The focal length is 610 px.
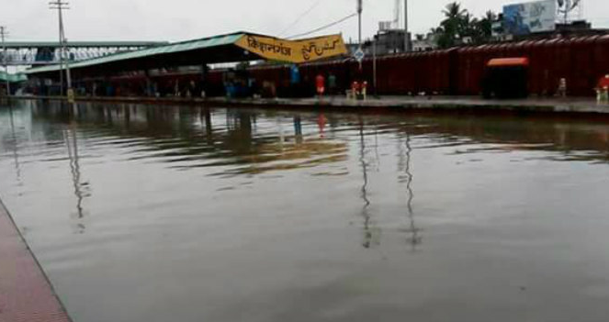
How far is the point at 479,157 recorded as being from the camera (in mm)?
10274

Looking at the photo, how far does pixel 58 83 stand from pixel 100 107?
1687 inches

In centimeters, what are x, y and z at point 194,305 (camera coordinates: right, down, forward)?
(-72, 94, 402)

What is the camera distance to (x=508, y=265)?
4526 millimetres

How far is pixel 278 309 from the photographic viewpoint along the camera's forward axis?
389 centimetres

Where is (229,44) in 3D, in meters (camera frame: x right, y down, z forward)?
(-3.68, -5.71, 30.11)

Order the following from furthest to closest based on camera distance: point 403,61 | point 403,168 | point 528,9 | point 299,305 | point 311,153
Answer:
point 528,9, point 403,61, point 311,153, point 403,168, point 299,305

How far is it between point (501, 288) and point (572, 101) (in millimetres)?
18019

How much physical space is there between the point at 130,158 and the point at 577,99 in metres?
16.1

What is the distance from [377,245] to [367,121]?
14.6 m

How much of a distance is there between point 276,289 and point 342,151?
7677mm

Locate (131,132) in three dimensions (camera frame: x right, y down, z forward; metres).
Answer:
(-5.27, -0.87, 18.91)

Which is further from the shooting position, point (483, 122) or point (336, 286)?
point (483, 122)

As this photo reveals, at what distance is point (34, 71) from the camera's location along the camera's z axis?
251ft

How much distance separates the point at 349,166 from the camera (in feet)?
32.2

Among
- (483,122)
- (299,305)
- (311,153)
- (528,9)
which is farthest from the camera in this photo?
(528,9)

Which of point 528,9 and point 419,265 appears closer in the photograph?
point 419,265

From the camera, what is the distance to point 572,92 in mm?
23506

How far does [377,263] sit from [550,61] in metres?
22.2

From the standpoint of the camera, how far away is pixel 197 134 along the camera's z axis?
17.1 m

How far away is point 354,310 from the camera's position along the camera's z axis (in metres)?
3.82

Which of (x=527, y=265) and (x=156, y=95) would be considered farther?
(x=156, y=95)

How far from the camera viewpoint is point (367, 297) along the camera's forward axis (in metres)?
4.02
